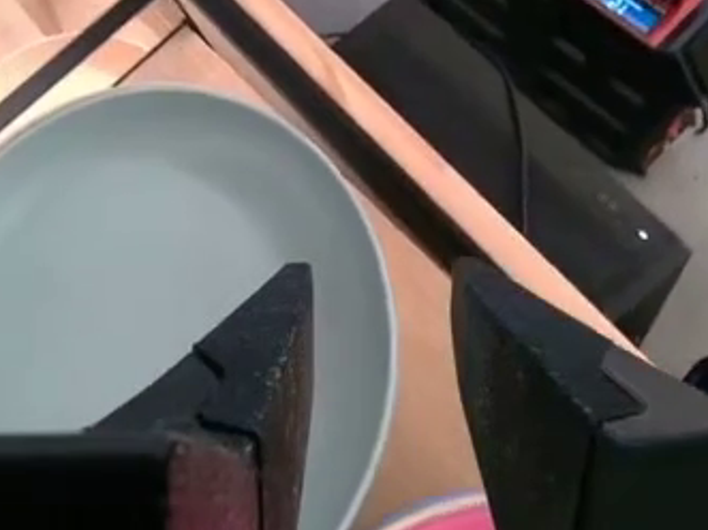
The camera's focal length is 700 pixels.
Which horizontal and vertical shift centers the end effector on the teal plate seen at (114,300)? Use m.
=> Left: 0.086m / down: 0.078m.
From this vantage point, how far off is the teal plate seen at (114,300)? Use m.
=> Around 0.255m.
